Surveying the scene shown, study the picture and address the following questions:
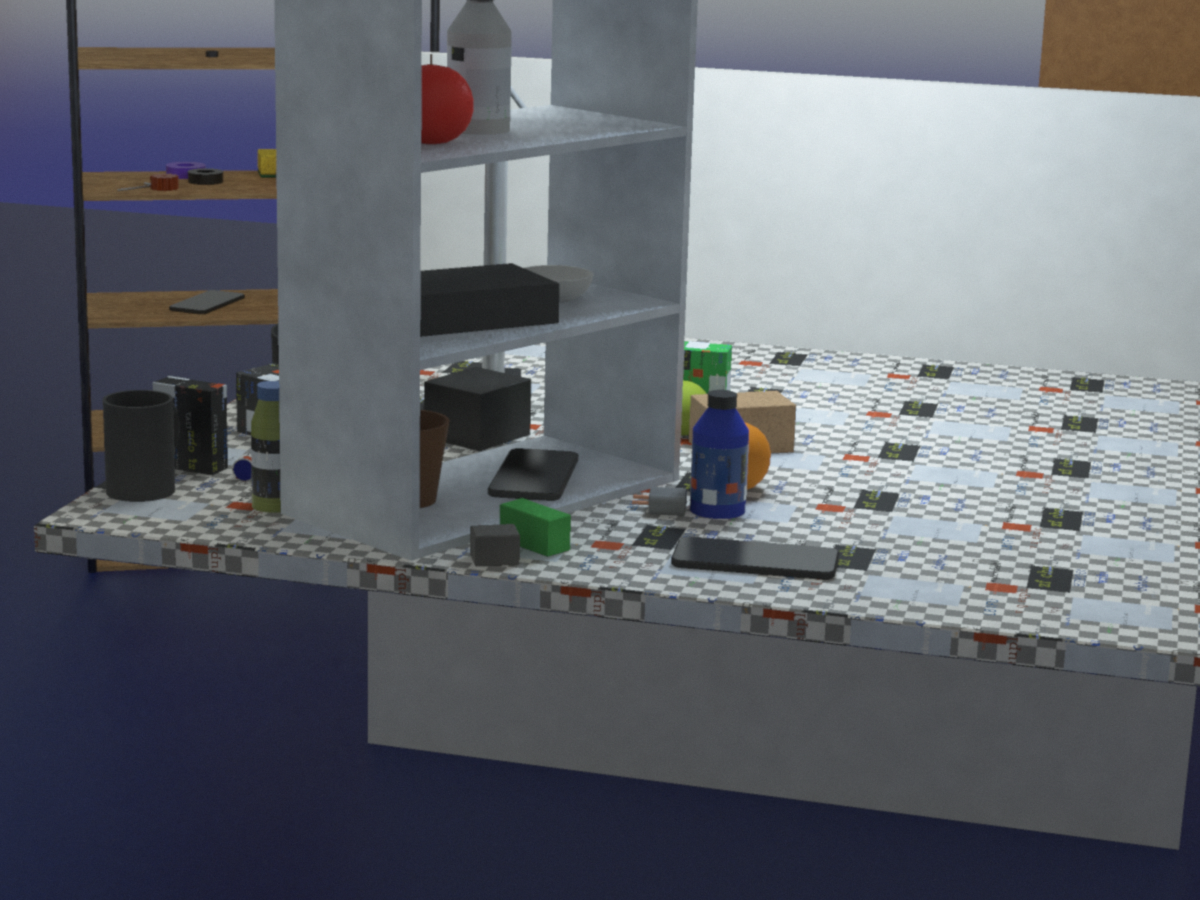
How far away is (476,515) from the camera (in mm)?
2271

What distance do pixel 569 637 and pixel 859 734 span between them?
1.403ft

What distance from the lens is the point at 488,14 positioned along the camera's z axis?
7.259 feet

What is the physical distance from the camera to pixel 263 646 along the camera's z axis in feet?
12.14

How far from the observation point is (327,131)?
212.9cm

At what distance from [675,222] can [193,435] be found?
0.55 metres

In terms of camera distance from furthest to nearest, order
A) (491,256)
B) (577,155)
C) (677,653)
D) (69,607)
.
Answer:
(69,607) > (677,653) > (491,256) > (577,155)

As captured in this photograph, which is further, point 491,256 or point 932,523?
point 491,256

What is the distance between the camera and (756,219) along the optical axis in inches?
117.75

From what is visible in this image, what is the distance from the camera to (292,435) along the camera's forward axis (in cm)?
225.2

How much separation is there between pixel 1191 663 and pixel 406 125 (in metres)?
0.84

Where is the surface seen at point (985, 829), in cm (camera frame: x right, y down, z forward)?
(52.9, 52.1, 312.5)

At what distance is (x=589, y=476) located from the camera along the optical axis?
240.8 centimetres

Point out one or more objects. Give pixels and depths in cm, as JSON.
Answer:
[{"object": "bottle", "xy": [266, 449], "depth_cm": 227.3}, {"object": "block", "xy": [494, 545], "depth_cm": 214.8}]

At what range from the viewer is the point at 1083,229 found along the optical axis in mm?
2890

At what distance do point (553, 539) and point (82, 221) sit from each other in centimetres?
191.0

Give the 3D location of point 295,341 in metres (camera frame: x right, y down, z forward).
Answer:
(-0.297, -0.106, 2.221)

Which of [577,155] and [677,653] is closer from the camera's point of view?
[577,155]
